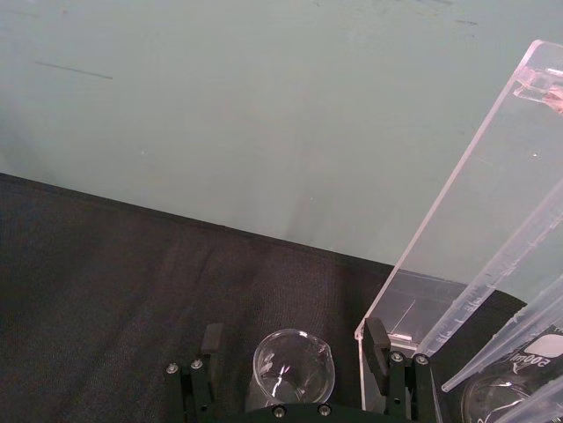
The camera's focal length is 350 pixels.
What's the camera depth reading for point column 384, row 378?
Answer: 12.7 cm
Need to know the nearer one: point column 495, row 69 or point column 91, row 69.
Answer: point column 495, row 69
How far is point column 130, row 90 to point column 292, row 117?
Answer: 24.3 cm
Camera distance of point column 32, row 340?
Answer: 19.2 cm
